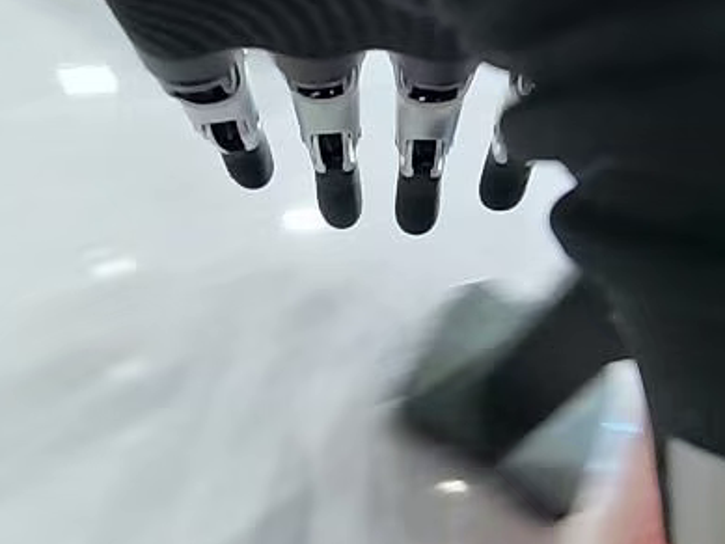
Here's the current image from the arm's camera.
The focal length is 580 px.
the spot at column 289, row 36 or the spot at column 515, row 68 farther away	spot at column 289, row 36
the spot at column 384, row 43 camera depth (m)	0.090
the spot at column 662, row 330 camera distance (m)	0.070
depth reading for the spot at column 724, row 323 (m)	0.064
the spot at column 157, row 453 z-depth (m)	0.165
sensor-to-spot at column 338, row 503 distance (m)	0.168
